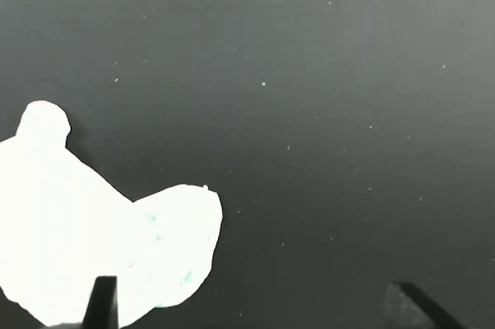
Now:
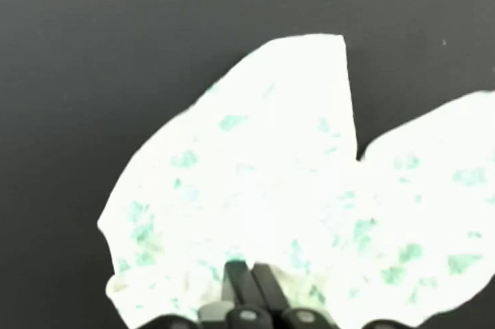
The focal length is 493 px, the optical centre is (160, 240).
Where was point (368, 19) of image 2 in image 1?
[122, 155]
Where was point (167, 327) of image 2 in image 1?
on the gripper
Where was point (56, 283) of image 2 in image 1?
out of view
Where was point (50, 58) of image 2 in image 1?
out of view
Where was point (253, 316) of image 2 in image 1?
on the gripper
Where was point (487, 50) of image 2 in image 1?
[186, 173]
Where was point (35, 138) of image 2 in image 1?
out of view
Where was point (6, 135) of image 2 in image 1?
out of view
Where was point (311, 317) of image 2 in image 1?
on the gripper
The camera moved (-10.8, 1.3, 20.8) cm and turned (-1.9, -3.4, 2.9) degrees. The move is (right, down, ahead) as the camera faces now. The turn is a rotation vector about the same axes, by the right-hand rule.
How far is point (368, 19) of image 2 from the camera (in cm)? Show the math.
In image 1: (122, 155)
Lens distortion: small
With the camera's turn undone = (122, 155) rotated by (1.9, 3.4, -2.9) degrees = (146, 140)
Parallax in x = 146 - 368 = -222 px
Pixels from centre = 146 - 160 = -14 px
Depth = (focal length * move right - pixels from centre * move ahead) / parallax = (493 * (-10.8) - (-14) * 20.8) / (-222) = (-5324.4 - (-291.2)) / (-222) = -5033.2 / (-222) = 22.7 cm
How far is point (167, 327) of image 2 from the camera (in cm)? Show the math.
In image 1: it moves with the camera, so can't triangulate
Depth by eye: about 11.9 cm
